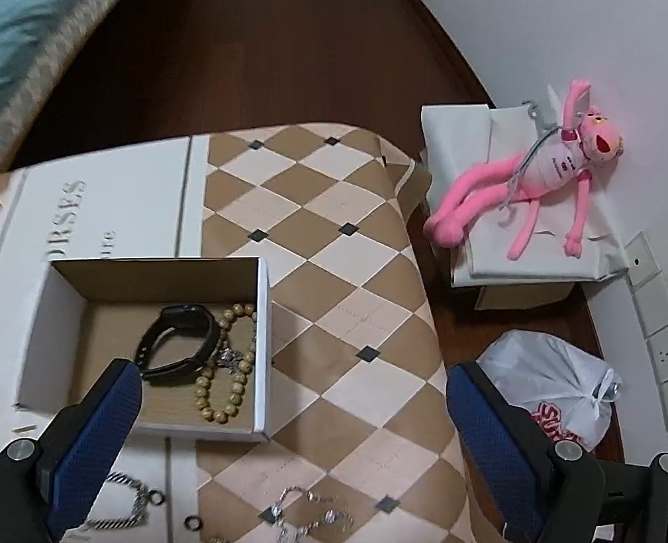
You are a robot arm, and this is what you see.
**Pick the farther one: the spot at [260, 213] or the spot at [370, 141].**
spot at [370, 141]

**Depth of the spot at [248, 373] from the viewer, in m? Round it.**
0.30

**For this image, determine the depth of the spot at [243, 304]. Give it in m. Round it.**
0.33

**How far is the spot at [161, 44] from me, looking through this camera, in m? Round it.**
1.30

